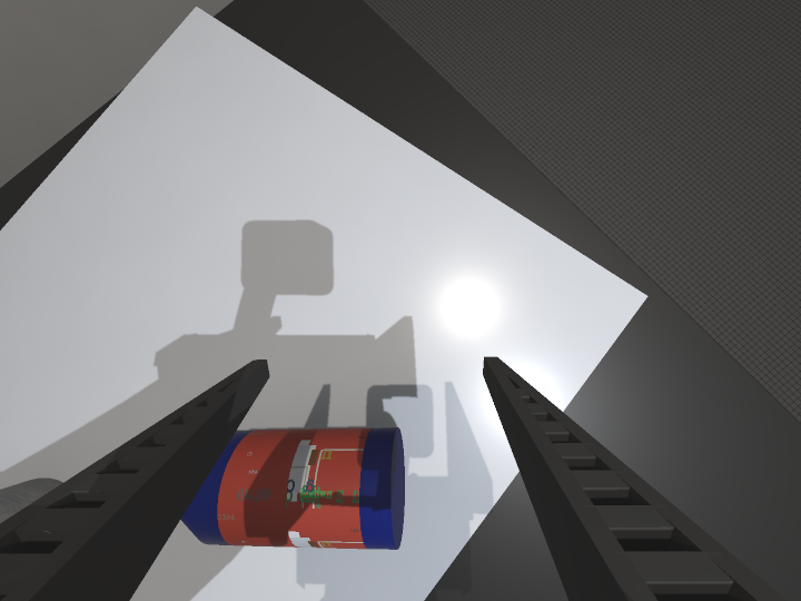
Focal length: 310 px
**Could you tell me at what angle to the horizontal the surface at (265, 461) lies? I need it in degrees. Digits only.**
41

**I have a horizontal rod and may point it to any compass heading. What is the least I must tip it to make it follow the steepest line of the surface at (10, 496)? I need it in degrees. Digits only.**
90

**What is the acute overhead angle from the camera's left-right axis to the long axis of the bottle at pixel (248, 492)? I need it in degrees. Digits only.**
3

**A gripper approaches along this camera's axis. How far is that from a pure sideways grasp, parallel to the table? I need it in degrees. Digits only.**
79

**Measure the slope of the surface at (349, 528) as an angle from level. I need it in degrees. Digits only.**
19

